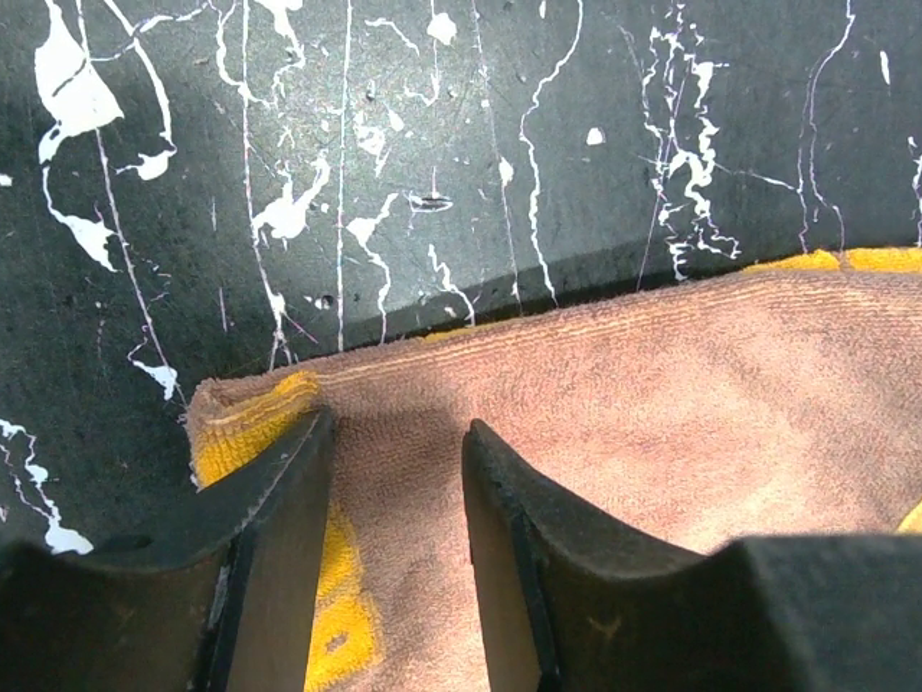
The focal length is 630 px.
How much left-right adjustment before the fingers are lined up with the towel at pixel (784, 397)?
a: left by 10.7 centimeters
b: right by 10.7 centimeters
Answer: b
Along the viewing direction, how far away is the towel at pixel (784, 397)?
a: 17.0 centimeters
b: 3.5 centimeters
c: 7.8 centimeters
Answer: a
